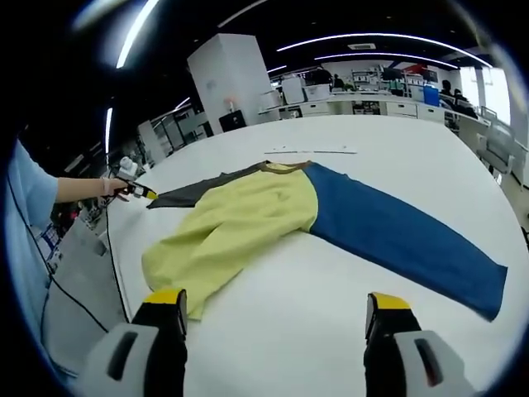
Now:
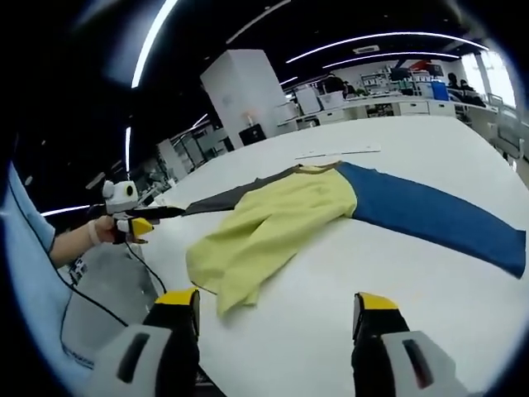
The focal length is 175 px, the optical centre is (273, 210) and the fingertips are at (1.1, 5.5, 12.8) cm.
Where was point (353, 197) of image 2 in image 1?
[314, 207]
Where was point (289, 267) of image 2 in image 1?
[236, 284]
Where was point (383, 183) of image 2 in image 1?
[351, 192]
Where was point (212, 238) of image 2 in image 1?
[166, 242]
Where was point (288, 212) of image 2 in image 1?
[241, 220]
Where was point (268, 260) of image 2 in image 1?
[216, 274]
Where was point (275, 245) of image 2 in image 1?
[225, 257]
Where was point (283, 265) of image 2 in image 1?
[229, 280]
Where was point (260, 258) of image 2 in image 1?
[209, 270]
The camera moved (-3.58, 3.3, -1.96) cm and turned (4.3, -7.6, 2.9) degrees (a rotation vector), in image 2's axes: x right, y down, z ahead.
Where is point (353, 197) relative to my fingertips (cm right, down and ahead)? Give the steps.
Same point in image 1: (314, 207)
Lens distortion: too large to triangulate
Depth by eye ≈ 27.1 cm
Right of the camera ≈ 13.4 cm
Down from the camera ≈ -2.3 cm
Offset = (right, down, depth) - fingertips = (13.4, -2.3, 27.1) - (1.1, 5.5, 12.8) = (12.3, -7.8, 14.3) cm
If I closed now, would that point be between the fingertips? no
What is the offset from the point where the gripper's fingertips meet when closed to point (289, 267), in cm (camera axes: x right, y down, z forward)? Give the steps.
Same point in image 1: (236, 284)
Lens distortion: too large to triangulate
Depth by eye ≈ 21.5 cm
Right of the camera ≈ 2.1 cm
Down from the camera ≈ 7.3 cm
Offset = (right, down, depth) - fingertips = (2.1, 7.3, 21.5) - (1.1, 5.5, 12.8) = (1.0, 1.8, 8.7) cm
If I closed now, would that point be between the fingertips? no
